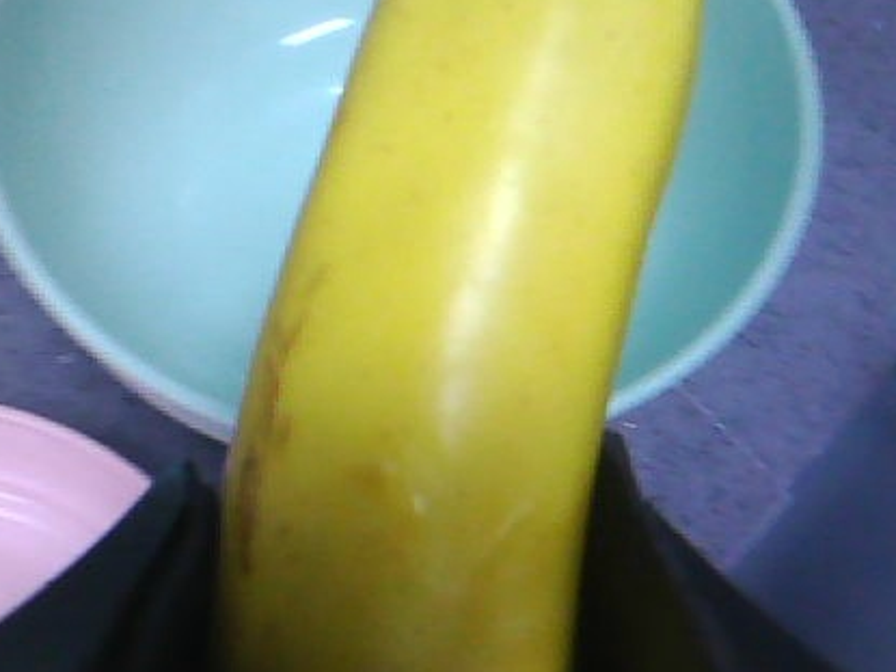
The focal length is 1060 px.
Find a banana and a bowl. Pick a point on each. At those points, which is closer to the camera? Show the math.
Banana: pixel (411, 459), depth ≈ 9.7 cm
Bowl: pixel (167, 11), depth ≈ 30.3 cm
Comparison: 9.7 < 30.3
Answer: banana
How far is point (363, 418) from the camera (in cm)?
9.8
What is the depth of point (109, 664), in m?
0.084
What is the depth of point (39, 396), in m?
0.295
